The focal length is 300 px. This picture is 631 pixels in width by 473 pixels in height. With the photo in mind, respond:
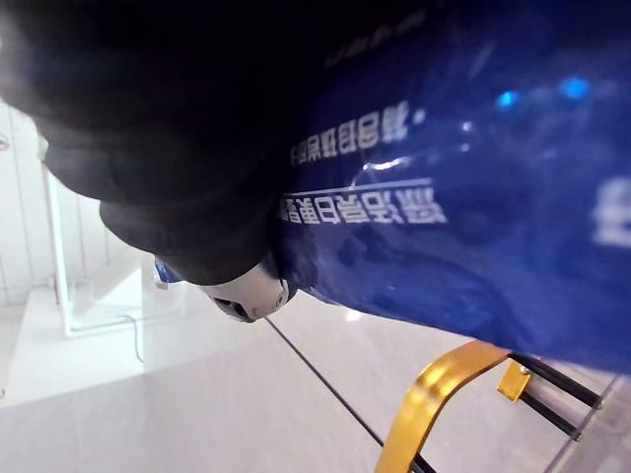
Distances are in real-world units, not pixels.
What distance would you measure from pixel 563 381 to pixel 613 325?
0.644 ft

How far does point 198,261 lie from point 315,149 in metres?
0.039

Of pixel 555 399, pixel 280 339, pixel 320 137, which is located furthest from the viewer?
pixel 280 339

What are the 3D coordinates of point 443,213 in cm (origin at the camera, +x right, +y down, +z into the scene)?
(2.3, -0.6, 5.1)

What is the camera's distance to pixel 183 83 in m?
0.047

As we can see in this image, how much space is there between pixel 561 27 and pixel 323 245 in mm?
54

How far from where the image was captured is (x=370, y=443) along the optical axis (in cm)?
29.8

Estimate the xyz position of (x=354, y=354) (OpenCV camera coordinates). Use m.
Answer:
(0.049, 0.113, 0.313)

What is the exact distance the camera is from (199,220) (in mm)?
65

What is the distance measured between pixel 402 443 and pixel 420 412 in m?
0.015

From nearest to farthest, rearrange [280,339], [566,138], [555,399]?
1. [566,138]
2. [555,399]
3. [280,339]

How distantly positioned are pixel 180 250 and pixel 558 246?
0.232 feet

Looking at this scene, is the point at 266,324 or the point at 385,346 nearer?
the point at 385,346

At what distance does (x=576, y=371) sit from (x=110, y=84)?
0.820 ft

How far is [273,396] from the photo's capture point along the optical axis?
1.408 feet

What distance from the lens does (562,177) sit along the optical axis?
0.038 metres

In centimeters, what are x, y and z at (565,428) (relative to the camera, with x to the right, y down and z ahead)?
(15.7, 11.1, 17.9)

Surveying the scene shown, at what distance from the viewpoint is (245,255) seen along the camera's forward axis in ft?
0.256

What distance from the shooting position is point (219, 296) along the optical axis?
8.6 cm

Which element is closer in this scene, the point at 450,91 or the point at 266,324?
the point at 450,91

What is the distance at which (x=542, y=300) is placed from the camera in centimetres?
4.5

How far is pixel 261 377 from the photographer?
1.489 feet

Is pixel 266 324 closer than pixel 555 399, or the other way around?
pixel 555 399
